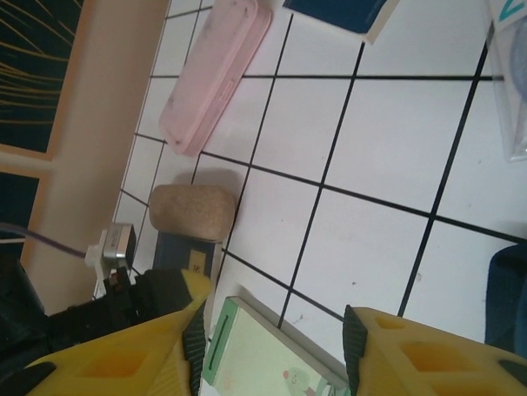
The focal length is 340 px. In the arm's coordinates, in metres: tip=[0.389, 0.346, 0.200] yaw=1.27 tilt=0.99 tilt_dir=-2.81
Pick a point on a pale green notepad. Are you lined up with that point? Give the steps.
Pale green notepad: pixel (255, 365)
Going straight down, the gripper lands at: (461, 307)
Error right in the image ≈ -0.184 m
Error up in the image ≈ -0.053 m
Image right, in the arm's axes = (cos(yaw), sin(yaw)) = (cos(1.27), sin(1.27)) = (0.296, 0.955)
Image up, in the arm's axes = (-sin(yaw), cos(yaw)) = (-0.955, 0.296)
Move = error right · image right + error up · image up = -0.184 · (0.296, 0.955) + (-0.053) · (-0.955, 0.296) = (-0.004, -0.191) m
Target = tip + move = (0.389, 0.346) + (-0.004, -0.191) = (0.385, 0.155) m
Distance to move = √((-0.004)² + (-0.191)²) = 0.191 m
Lined up (within 0.02 m)? 0.191 ≥ 0.02, so no
